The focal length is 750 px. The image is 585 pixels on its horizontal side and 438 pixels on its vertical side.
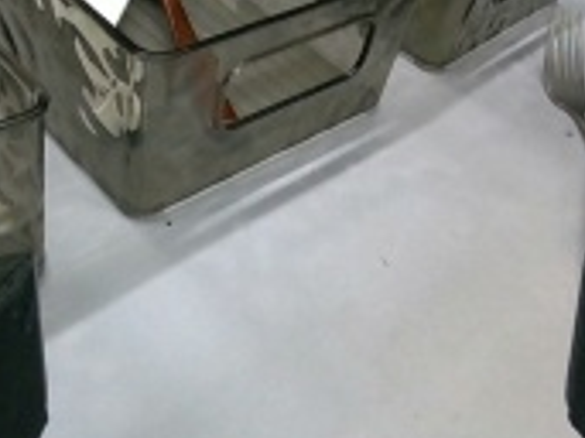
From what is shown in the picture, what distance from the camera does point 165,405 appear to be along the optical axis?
23.4 centimetres

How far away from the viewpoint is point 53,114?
0.968 feet

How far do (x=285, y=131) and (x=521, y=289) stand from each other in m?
0.116

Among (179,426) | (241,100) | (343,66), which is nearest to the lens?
(179,426)

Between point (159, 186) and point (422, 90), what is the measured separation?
0.170 metres

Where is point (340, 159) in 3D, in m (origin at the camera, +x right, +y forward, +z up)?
(0.021, 0.337, 0.027)

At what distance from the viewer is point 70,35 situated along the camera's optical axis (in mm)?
257

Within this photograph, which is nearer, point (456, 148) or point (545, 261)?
point (545, 261)

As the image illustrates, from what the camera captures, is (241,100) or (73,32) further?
(241,100)

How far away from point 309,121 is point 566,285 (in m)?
0.128

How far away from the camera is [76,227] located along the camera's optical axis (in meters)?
0.277

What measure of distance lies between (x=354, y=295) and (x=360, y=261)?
0.71 inches

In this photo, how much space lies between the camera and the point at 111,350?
0.243m

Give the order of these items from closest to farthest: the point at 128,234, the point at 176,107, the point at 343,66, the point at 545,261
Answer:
the point at 176,107 → the point at 128,234 → the point at 545,261 → the point at 343,66

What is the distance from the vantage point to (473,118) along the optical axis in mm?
381

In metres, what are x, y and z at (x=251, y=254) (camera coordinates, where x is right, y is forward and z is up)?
(-0.016, 0.286, -0.014)

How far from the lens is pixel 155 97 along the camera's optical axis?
243 mm

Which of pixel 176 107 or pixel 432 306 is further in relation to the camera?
pixel 432 306

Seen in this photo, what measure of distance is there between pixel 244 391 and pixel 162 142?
91 millimetres

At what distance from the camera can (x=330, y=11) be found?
281 millimetres

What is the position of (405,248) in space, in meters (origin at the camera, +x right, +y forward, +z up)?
(0.046, 0.307, -0.012)

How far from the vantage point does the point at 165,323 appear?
25.6 cm

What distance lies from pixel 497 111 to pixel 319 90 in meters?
0.119
